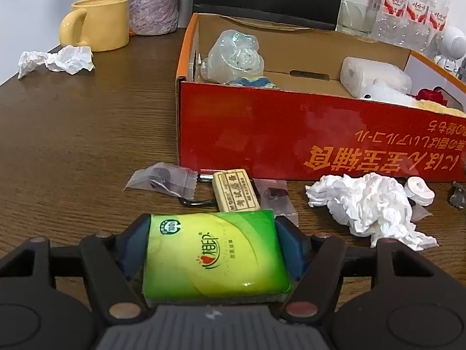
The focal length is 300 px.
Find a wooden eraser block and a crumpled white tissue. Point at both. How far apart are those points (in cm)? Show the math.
Wooden eraser block: pixel (234, 195), depth ≈ 17.6 cm
Crumpled white tissue: pixel (365, 205), depth ≈ 15.6 cm
Offset across the image ≈ 7.5 cm
Depth offset = 17.6 - 15.6 = 2.0 cm
Straight-line distance = sqrt(offset across the image^2 + depth offset^2) = sqrt(7.5^2 + 2.0^2) = 7.8 cm
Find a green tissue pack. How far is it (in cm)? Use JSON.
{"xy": [213, 255], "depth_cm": 12.4}
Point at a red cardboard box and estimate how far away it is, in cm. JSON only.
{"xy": [297, 135], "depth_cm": 18.8}
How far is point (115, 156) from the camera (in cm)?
22.3
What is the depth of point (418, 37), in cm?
52.4
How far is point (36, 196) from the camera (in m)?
0.180
